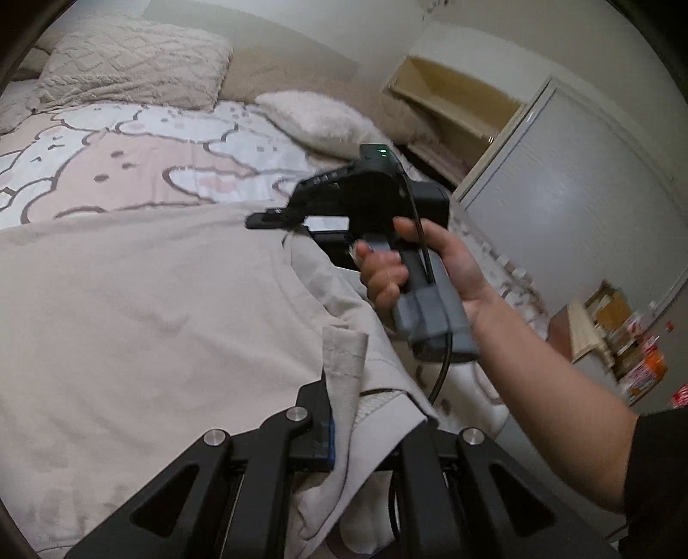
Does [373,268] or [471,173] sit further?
[471,173]

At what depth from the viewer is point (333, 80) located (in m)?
0.90

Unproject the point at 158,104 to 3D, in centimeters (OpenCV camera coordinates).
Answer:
(-49.5, -51.0, 43.6)

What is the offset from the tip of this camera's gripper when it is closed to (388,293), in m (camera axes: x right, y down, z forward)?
(0.033, -0.035, 0.050)

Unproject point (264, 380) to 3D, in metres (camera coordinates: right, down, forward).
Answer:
(-0.049, 0.055, 0.156)

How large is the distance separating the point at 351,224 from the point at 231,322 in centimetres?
12.4

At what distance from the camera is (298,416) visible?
2.83 inches

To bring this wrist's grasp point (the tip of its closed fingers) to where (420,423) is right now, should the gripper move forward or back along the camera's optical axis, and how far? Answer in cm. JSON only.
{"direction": "back", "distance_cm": 6.3}

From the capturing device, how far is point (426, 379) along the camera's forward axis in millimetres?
252

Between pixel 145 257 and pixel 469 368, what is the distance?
1.261 ft

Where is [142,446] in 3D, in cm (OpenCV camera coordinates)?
(-11.2, 8.6, 9.7)

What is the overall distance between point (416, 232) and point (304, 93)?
0.72m

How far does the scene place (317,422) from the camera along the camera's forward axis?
7.2cm

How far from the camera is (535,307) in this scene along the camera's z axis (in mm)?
616

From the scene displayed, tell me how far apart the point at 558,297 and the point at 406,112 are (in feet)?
3.66

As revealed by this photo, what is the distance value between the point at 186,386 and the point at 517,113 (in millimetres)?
1307

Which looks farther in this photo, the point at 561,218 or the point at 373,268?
the point at 561,218

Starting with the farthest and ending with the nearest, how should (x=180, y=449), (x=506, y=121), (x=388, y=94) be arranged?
(x=388, y=94) → (x=506, y=121) → (x=180, y=449)

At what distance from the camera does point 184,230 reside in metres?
0.22

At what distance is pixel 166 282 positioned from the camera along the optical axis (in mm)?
182

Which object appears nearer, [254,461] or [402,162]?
[254,461]

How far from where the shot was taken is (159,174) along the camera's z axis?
0.28m

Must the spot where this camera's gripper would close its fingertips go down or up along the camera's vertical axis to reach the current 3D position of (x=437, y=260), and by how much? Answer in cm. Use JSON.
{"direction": "up", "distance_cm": 6.0}

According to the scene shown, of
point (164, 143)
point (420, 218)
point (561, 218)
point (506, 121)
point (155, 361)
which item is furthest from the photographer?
point (506, 121)

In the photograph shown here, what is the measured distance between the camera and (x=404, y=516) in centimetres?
3.9

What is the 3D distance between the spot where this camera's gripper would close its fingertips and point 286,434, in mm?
68

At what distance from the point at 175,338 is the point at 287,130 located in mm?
663
